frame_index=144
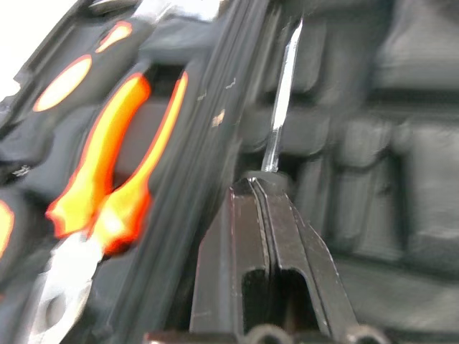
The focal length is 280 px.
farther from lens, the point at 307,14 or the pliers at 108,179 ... The point at 307,14.
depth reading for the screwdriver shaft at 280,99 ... 5.0 in.
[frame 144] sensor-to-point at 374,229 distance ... 3.7 in.
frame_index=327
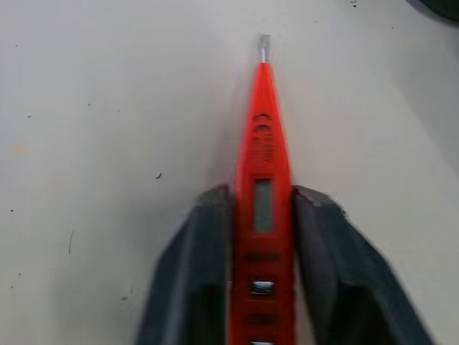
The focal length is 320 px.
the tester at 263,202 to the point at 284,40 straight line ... 2.9 in.
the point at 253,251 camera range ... 3.3 in.
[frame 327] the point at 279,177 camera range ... 3.6 in.
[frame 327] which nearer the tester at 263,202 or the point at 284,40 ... The tester at 263,202.
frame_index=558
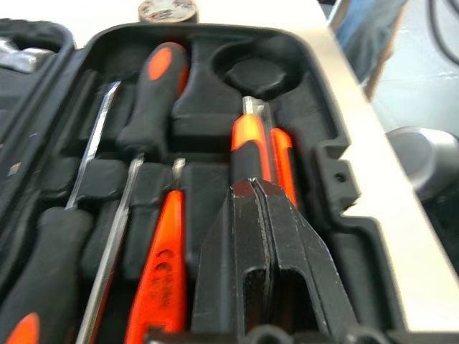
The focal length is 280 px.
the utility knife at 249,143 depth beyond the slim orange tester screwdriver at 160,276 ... 0.9 in.
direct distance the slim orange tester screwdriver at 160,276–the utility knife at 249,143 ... 2.5 in.
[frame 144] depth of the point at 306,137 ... 4.4 in.
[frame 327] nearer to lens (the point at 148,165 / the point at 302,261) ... The point at 302,261.
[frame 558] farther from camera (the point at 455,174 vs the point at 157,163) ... The point at 455,174.
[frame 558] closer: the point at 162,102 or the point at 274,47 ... The point at 162,102.
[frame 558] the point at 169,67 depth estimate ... 6.4 in.
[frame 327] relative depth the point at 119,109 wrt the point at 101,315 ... 0.9 in.
